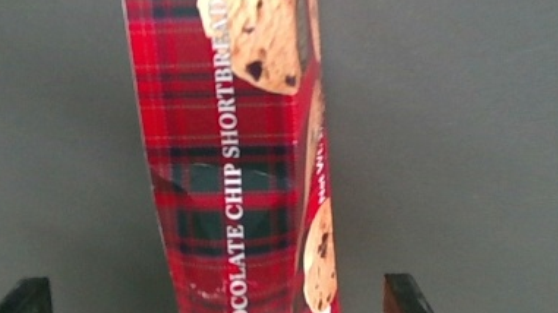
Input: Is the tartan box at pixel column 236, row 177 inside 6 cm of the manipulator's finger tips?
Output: yes
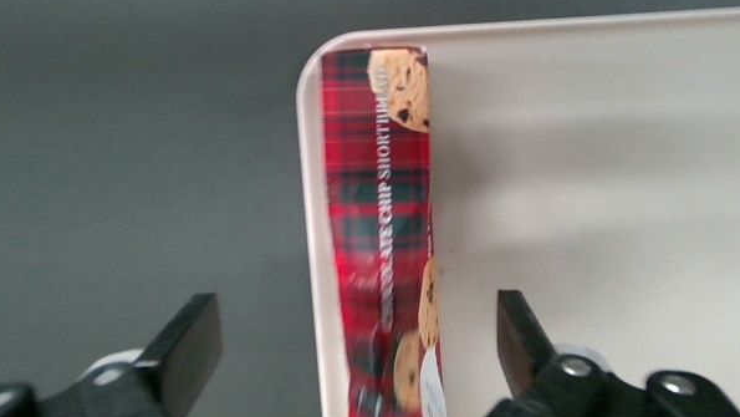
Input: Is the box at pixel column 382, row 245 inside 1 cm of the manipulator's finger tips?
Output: no
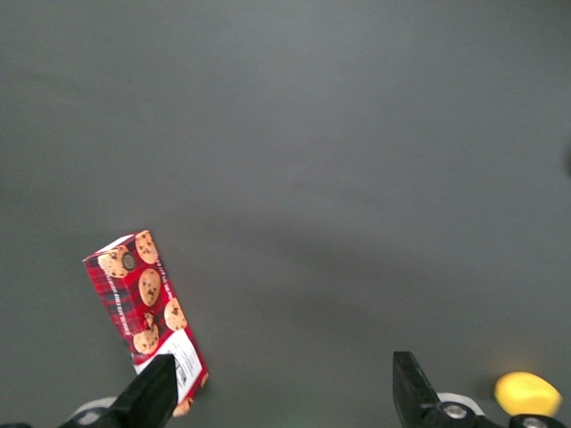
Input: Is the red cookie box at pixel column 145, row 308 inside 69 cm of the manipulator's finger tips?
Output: yes
